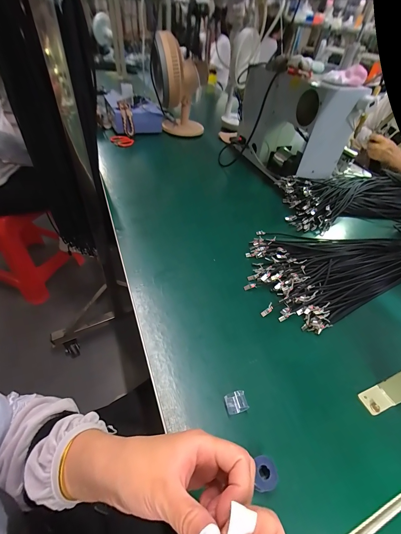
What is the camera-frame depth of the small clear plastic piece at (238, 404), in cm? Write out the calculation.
Opposite edges: (232, 392), (239, 414)
Real span across the line of sight ~ 3.1 cm
Span in pixels = sqrt((239 - 232)**2 + (414 - 392)**2) = 23 px
Focal length ~ 240 px
Depth = focal length * real span / span in pixels = 240 * 3.1 / 23 = 32.3 cm
